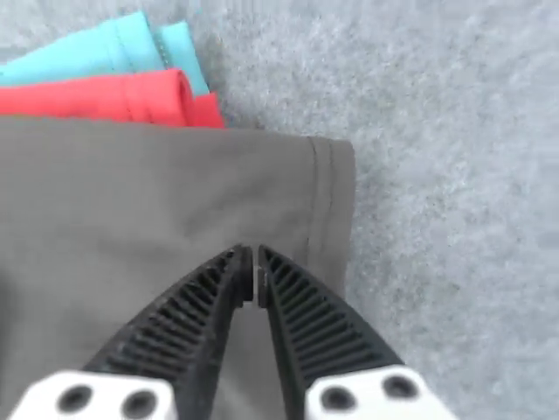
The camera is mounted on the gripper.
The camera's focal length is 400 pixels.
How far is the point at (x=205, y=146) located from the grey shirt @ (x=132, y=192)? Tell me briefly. Straight line: 1.1 inches.
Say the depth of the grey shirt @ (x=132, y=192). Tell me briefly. Close to 5.2 inches.
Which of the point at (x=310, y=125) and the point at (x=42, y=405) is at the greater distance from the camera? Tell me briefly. It would be the point at (x=310, y=125).
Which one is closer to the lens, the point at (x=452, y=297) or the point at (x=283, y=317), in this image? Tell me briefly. The point at (x=283, y=317) is closer to the camera.
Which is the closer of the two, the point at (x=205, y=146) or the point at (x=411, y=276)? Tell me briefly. The point at (x=205, y=146) is closer to the camera.
